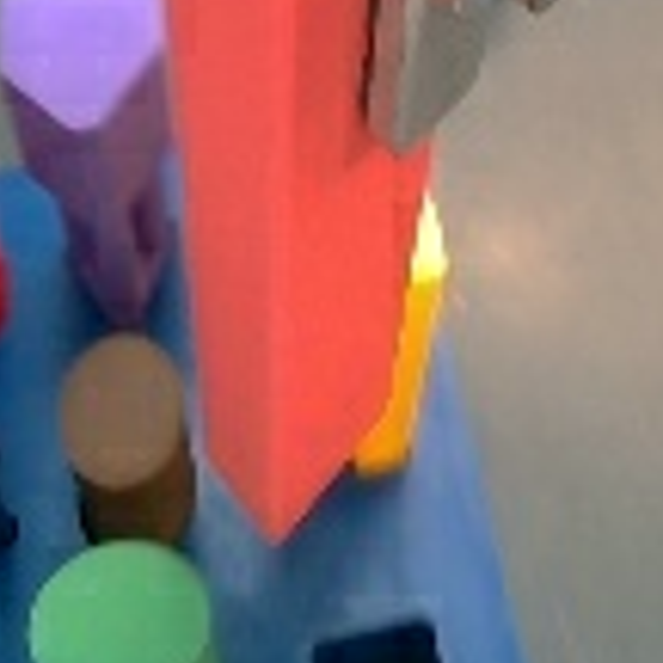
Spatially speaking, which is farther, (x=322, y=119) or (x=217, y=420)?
(x=217, y=420)

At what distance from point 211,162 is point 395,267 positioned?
1.94 inches

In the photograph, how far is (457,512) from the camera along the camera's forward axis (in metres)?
0.354

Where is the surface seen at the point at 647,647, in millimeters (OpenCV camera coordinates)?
(122, 91, 390)

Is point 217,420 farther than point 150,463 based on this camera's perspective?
No

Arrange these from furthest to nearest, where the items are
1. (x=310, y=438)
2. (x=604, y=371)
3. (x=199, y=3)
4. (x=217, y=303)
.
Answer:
(x=604, y=371)
(x=310, y=438)
(x=217, y=303)
(x=199, y=3)

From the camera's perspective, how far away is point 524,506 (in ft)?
1.341

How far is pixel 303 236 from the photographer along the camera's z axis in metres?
0.157

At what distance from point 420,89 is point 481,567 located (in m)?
0.229

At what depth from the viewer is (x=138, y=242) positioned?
376 mm

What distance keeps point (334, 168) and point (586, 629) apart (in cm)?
27.9

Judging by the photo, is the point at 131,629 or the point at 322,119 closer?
the point at 322,119

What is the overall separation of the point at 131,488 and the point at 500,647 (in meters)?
0.131

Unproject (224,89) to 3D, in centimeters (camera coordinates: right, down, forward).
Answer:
(-1.6, -2.8, 14.3)

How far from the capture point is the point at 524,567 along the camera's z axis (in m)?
0.399

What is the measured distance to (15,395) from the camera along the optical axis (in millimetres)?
362

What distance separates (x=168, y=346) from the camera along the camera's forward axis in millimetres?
374

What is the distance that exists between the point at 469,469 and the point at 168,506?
111 mm

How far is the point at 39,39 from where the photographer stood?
29.5 centimetres

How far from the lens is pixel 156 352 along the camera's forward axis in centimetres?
31.4

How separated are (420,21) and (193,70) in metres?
0.038

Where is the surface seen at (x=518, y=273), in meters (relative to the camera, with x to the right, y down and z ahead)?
(0.086, -0.021, 0.452)

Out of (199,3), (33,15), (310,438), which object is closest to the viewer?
(199,3)
